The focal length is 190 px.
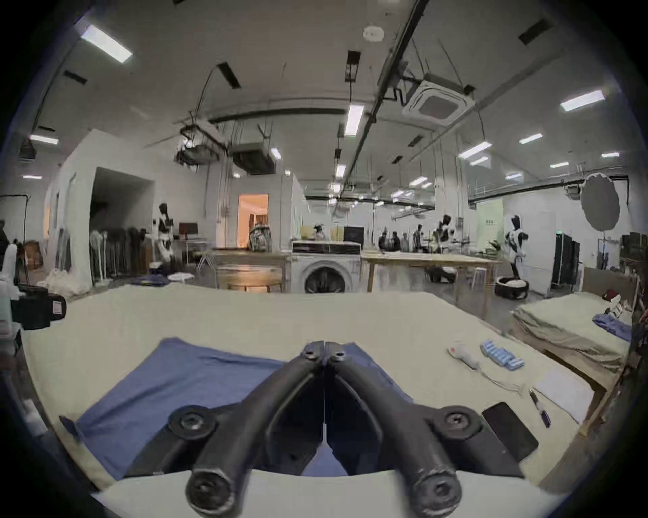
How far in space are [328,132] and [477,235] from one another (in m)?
6.308

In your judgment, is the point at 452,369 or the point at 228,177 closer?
the point at 452,369

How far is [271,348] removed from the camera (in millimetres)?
523

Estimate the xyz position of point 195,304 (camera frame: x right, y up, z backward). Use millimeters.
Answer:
(-621, -221, -777)

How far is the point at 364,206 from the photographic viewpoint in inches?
324.99

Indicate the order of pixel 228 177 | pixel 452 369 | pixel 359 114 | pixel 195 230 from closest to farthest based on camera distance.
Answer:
pixel 452 369 < pixel 359 114 < pixel 195 230 < pixel 228 177

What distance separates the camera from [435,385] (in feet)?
1.119

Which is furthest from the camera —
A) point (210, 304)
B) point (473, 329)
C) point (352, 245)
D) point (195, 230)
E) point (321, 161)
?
point (321, 161)

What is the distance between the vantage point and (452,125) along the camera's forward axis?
369.3 centimetres

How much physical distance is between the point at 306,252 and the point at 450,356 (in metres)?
1.309

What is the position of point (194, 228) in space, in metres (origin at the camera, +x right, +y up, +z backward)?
(-3.964, 0.948, -4.986)

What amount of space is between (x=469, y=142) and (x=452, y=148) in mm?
1169

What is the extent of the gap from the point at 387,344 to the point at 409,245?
26.007 ft

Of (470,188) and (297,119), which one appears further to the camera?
(470,188)

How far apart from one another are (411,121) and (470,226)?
423.5cm

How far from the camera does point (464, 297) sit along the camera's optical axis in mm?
2755

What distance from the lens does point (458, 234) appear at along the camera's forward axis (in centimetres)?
556.3

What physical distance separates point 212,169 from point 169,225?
3.404 meters

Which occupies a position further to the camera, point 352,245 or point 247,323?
point 352,245

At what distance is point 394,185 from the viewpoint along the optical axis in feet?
26.806

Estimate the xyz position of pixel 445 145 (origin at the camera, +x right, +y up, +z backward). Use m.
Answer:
(4.462, 4.186, -5.316)

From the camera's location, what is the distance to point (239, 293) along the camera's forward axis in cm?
104.2

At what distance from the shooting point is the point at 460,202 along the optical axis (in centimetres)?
547.7
